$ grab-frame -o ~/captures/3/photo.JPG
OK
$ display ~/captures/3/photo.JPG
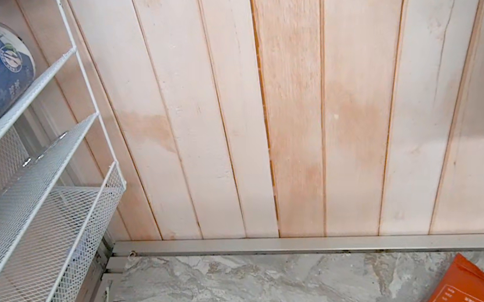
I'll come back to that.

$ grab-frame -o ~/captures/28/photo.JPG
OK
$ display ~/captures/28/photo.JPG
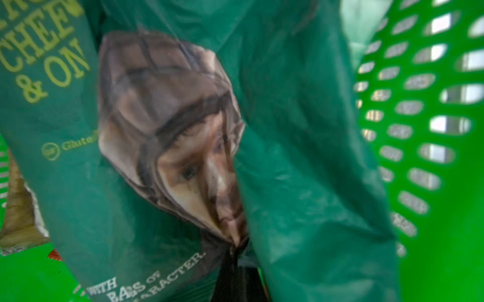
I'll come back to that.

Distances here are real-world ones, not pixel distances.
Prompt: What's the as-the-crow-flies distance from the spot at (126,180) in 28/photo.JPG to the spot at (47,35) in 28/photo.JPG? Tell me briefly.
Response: I get 6cm.

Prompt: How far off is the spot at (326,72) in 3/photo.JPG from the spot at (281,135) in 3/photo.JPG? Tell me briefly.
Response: Straight line: 9cm.

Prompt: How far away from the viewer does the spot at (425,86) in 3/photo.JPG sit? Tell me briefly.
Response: Estimated at 42cm.

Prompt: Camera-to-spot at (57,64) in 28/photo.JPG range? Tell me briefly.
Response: The camera is 7cm from the spot at (57,64) in 28/photo.JPG.

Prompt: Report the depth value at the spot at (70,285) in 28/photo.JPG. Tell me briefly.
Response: 13cm or so.

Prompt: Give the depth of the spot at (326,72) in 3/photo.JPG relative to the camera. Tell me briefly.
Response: Approximately 43cm.

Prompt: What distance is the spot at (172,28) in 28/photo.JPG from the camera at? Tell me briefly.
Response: 7cm, roughly.

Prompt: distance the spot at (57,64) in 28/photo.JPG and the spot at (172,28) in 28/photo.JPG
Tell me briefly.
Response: ~5cm

